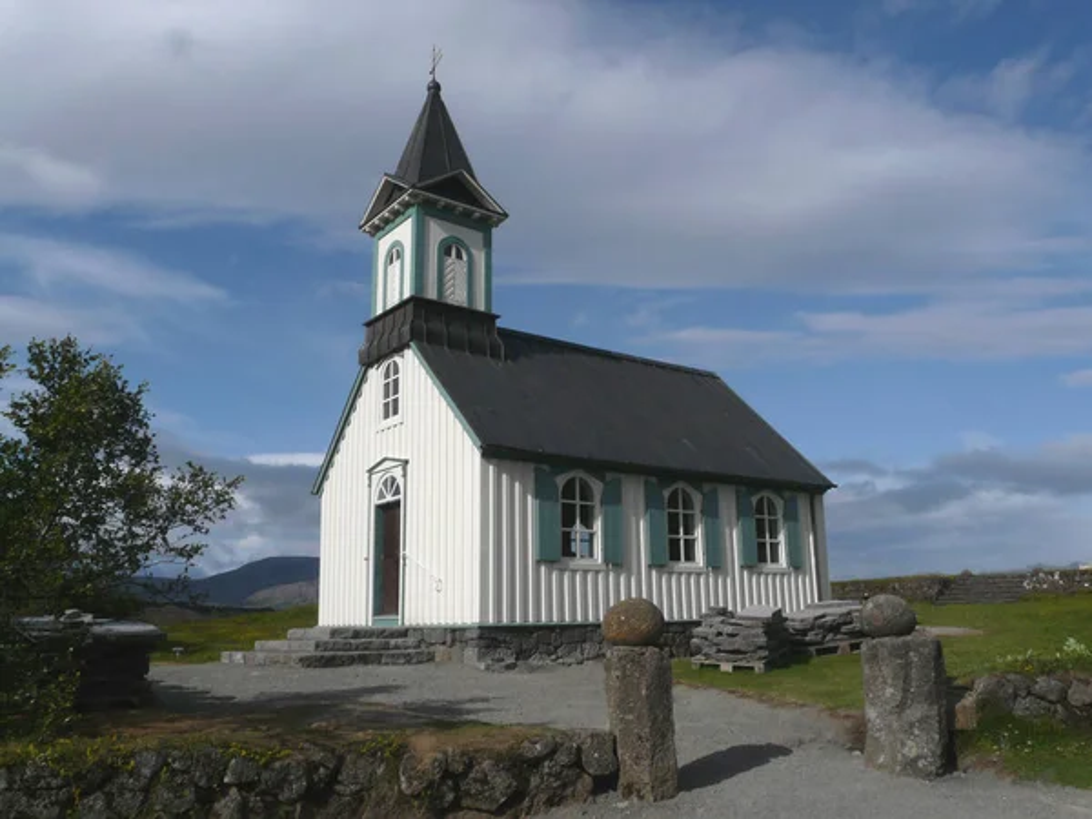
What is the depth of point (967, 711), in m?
9.016
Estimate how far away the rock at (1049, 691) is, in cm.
921.9
